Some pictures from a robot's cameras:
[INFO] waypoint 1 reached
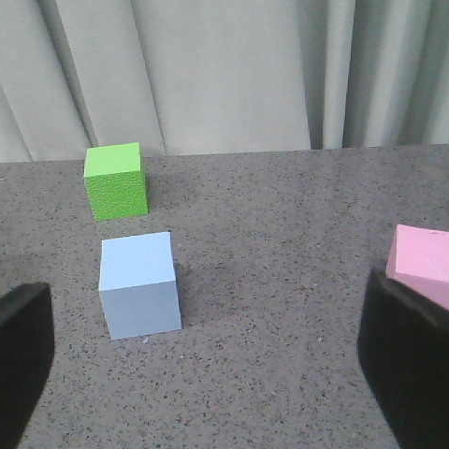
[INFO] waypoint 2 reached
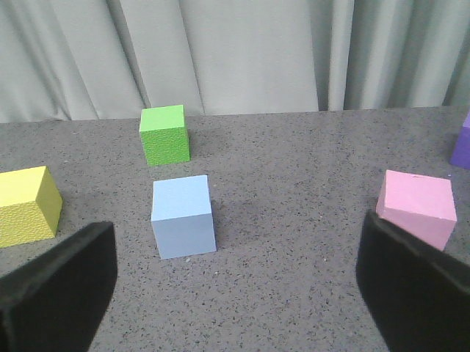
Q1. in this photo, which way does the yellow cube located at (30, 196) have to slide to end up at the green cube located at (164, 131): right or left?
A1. Right

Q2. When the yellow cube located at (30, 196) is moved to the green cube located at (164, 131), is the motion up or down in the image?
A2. Up

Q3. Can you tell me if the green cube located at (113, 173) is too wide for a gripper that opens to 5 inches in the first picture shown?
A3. No

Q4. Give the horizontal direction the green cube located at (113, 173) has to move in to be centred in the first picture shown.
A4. Right

